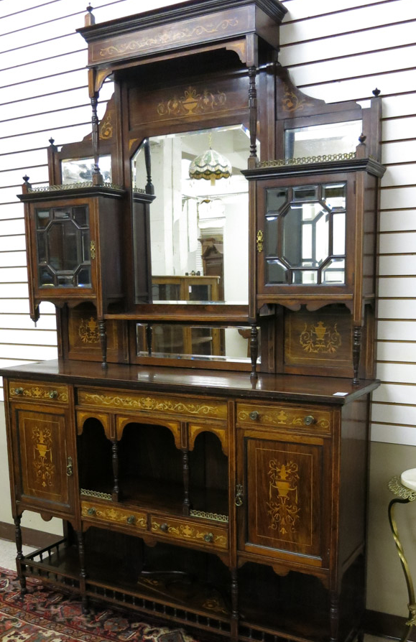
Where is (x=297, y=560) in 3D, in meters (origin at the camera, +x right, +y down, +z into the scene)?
(0.39, 1.05, 2.62)

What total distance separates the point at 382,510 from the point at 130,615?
1.46 meters

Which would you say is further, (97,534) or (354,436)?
(97,534)

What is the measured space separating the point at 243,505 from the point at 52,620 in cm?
136

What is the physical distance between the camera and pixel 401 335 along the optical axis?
2.90 m

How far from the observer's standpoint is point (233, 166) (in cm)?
312

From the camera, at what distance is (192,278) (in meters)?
3.27

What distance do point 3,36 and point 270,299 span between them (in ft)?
9.43

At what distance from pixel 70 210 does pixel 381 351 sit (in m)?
1.85

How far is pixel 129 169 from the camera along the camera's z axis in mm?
3482

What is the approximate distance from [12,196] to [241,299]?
2.02m

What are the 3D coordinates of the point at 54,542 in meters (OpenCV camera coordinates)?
(-1.03, 1.49, 4.00)

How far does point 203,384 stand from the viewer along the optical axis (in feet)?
9.14

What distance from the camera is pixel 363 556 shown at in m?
3.01

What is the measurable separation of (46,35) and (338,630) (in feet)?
12.7

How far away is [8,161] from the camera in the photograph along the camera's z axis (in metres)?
4.20

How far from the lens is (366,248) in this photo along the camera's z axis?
2.70m

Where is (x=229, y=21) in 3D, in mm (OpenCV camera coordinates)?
(100, -1402, 2842)

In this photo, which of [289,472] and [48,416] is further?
[48,416]

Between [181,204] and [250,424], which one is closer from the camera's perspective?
[250,424]

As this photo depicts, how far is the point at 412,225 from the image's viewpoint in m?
2.84
